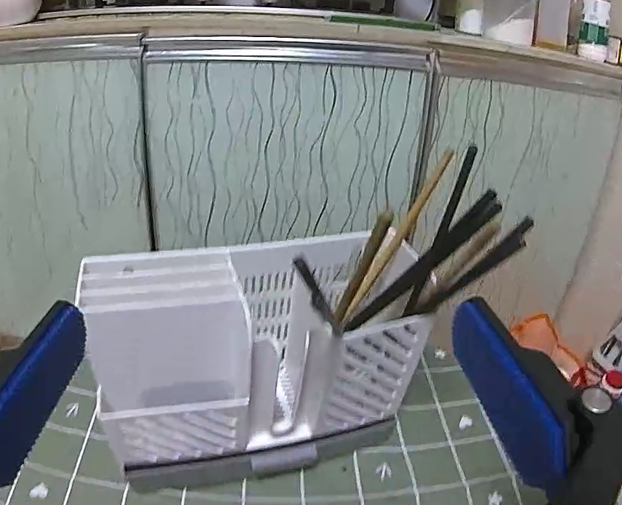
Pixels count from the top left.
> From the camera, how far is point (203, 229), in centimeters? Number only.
75.6
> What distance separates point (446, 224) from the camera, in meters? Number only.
0.292
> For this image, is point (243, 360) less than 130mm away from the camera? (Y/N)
N.
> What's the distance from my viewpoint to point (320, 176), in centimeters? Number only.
72.1
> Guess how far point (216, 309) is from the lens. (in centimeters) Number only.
26.9
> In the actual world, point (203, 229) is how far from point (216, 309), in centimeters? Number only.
50.9
